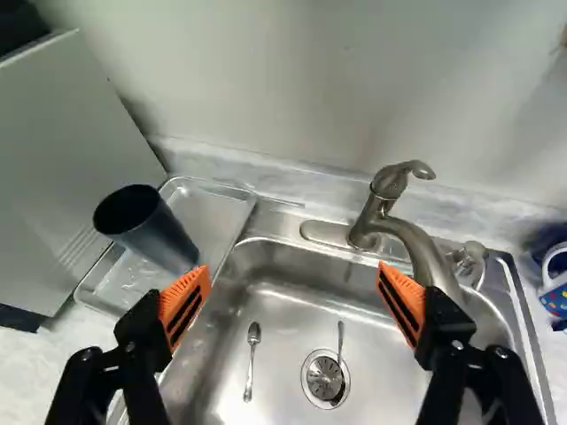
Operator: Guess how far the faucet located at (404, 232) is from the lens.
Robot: The depth is 9.7 inches.
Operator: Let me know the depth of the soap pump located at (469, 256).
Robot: 14.6 inches from the camera.
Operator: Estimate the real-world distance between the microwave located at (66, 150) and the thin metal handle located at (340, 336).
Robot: Looks like 25.1 inches.
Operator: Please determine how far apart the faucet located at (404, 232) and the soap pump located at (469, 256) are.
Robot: Straight line: 8.9 inches.
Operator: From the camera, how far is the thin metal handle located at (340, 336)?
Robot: Approximately 20.5 inches.
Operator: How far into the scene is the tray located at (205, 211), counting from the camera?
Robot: It's roughly 19.8 inches from the lens.
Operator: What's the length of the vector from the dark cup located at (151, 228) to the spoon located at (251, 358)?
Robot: ~15.3 inches
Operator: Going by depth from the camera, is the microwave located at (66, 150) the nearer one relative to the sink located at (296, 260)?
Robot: Yes.
